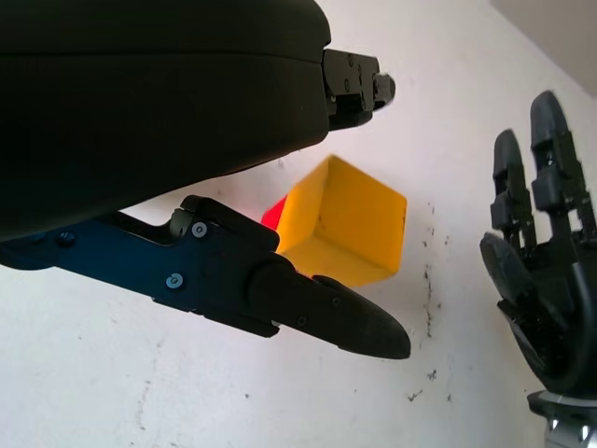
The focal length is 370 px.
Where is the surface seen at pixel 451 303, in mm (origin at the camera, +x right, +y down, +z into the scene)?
(140, 76, 334)

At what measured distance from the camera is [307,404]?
0.24 m

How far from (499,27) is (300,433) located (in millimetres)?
608

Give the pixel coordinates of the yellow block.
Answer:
(345, 219)

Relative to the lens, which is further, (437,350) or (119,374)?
(437,350)

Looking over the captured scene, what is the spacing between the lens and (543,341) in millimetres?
204

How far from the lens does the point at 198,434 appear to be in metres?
0.21

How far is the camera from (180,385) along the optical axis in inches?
8.45

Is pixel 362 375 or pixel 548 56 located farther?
pixel 548 56

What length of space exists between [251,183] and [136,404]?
15.9cm

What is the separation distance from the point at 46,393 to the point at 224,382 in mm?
93

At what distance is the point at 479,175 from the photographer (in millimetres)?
419

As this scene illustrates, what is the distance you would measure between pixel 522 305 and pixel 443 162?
0.23 m

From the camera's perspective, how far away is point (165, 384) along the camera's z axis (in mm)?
211

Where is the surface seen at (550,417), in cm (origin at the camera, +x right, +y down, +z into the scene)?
(14.6, 11.4, 20.9)

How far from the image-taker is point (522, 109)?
0.51m

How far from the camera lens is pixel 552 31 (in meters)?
0.56

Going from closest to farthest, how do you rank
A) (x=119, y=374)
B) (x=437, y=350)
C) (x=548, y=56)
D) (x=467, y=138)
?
1. (x=119, y=374)
2. (x=437, y=350)
3. (x=467, y=138)
4. (x=548, y=56)
